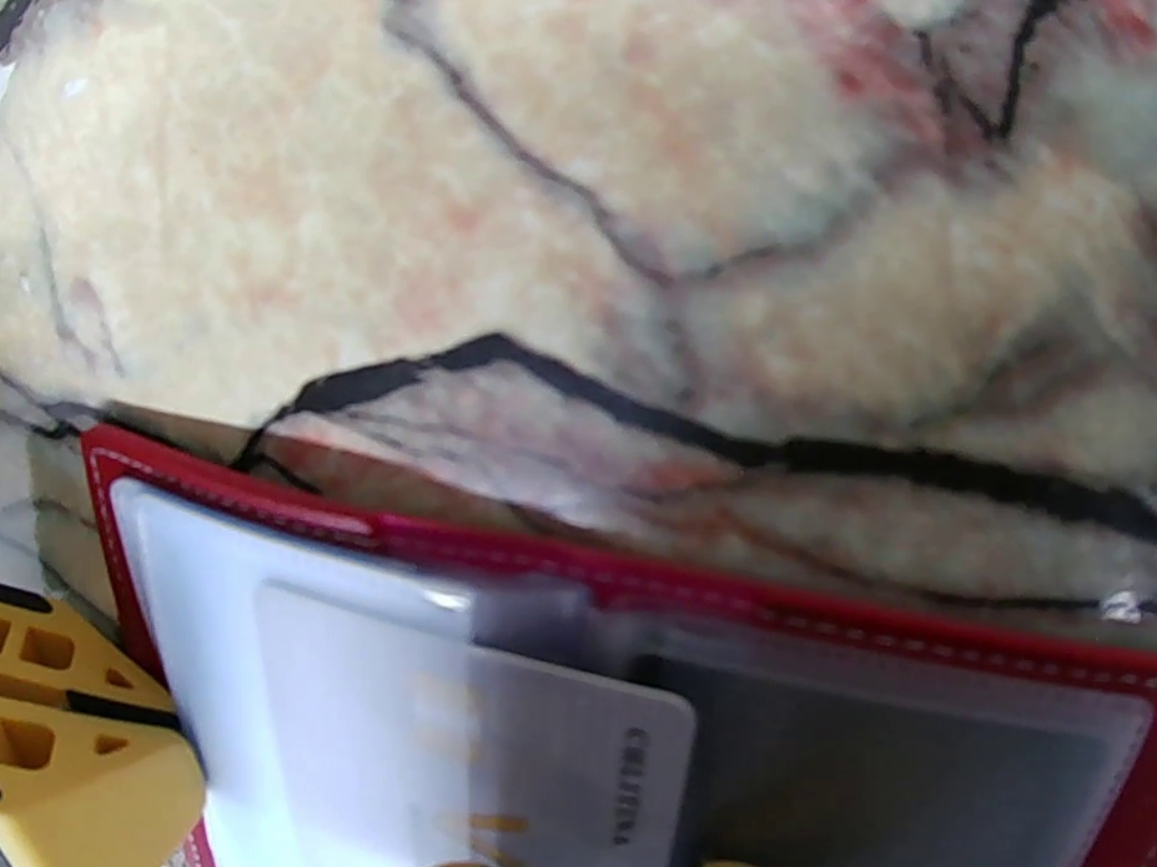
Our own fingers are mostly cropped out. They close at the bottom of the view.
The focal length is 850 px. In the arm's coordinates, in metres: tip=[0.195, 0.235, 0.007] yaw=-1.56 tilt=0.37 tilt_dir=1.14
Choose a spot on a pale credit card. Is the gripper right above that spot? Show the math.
Pale credit card: at (423, 750)
Going straight down, the gripper lands at: (618, 832)
Error right in the image ≈ -0.024 m
Error up in the image ≈ 0.007 m
Image right, in the arm's axes = (cos(yaw), sin(yaw)) = (cos(-1.56), sin(-1.56)) = (0.011, -1.000)
Image up, in the arm's axes = (-sin(yaw), cos(yaw)) = (1.000, 0.011)
Move = error right × image right + error up × image up = -0.024 × (0.011, -1.000) + 0.007 × (1.000, 0.011) = (0.007, 0.024) m
Goal = tip + move = (0.195, 0.235) + (0.007, 0.024) = (0.202, 0.259) m
Length of the move = √(0.007² + 0.024²) = 0.025 m
Lined up (within 0.02 m)? 0.025 ≥ 0.02, so no
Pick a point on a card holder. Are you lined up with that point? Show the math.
Card holder: at (1145, 727)
Going straight down, the gripper lands at: (618, 832)
Error right in the image ≈ 0.057 m
Error up in the image ≈ 0.021 m
Image right, in the arm's axes = (cos(yaw), sin(yaw)) = (cos(-1.56), sin(-1.56)) = (0.011, -1.000)
Image up, in the arm's axes = (-sin(yaw), cos(yaw)) = (1.000, 0.011)
Move = error right × image right + error up × image up = 0.057 × (0.011, -1.000) + 0.021 × (1.000, 0.011) = (0.022, -0.057) m
Goal = tip + move = (0.195, 0.235) + (0.022, -0.057) = (0.217, 0.178) m
Length of the move = √(0.022² + (-0.057)²) = 0.061 m
Lined up (within 0.02 m)? 0.061 ≥ 0.02, so no
